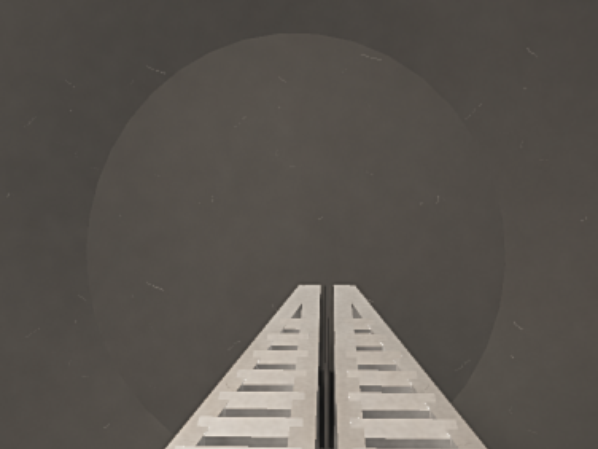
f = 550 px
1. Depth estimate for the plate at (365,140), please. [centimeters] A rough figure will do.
12cm
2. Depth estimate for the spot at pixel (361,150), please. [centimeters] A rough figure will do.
12cm
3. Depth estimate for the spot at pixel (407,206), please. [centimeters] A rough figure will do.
12cm
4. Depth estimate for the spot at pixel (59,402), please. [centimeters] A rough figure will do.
13cm
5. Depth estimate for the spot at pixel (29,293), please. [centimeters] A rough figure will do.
14cm
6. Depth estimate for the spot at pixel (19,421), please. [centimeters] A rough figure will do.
13cm
